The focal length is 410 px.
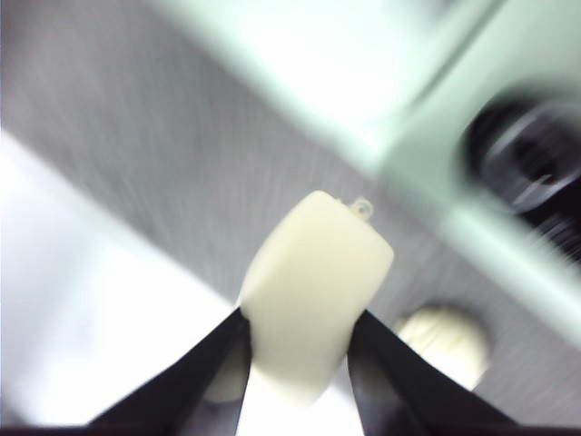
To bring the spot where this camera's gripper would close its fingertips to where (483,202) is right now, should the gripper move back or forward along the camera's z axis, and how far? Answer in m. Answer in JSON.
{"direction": "forward", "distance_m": 0.071}

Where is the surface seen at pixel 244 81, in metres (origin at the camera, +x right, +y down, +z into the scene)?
(-0.033, -0.085, 0.257)

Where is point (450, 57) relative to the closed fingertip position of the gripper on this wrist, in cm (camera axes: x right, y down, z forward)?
(6.6, -9.9, 5.6)

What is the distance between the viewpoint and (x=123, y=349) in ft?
1.08

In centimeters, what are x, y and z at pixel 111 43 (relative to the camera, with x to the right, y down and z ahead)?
(-12.2, -11.3, 26.9)

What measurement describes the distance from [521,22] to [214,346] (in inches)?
6.94

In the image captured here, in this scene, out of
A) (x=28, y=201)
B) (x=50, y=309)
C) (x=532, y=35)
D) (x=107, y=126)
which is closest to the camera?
(x=532, y=35)

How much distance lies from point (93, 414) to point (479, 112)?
1.236ft

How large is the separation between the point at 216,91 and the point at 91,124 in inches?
3.81

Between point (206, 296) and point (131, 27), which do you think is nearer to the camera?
point (131, 27)

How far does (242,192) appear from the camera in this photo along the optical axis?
277 millimetres

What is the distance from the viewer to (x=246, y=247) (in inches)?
11.29

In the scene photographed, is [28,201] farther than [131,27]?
Yes

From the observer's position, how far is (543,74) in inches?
6.94

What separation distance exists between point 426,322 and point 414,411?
0.21 m

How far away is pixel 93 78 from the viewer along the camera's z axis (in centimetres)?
27.8

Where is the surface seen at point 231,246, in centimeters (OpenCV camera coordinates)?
(-4.6, 2.1, 28.9)

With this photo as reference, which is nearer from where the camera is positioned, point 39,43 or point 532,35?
point 532,35

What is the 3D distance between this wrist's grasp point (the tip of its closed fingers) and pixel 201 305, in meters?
0.20

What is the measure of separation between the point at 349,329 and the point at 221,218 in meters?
0.19

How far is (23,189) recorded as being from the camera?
0.31 m

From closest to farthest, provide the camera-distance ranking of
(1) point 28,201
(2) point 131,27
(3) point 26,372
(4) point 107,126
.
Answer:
(2) point 131,27
(4) point 107,126
(1) point 28,201
(3) point 26,372

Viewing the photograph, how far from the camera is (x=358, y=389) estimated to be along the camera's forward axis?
0.11 meters

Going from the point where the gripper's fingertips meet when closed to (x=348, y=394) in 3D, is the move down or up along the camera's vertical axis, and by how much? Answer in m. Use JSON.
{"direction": "down", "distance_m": 0.098}

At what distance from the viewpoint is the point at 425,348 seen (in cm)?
25.9

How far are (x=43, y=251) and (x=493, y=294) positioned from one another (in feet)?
1.08

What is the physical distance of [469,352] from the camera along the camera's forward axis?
10.16 inches
